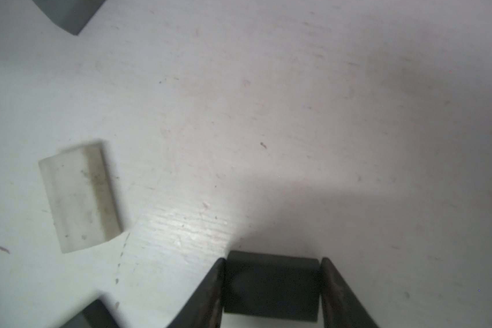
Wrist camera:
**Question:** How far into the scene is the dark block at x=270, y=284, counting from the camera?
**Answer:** ~3.3 inches

